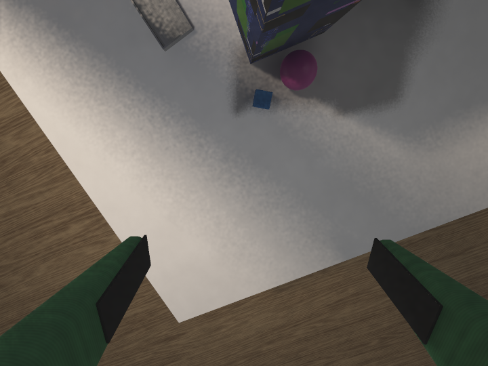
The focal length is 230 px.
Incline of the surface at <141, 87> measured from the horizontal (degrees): 0°
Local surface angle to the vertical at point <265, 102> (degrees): 90°
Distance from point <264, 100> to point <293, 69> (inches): 1.8 inches
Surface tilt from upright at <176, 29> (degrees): 90°
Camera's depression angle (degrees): 72°
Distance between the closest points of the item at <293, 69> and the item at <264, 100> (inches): 0.6 inches
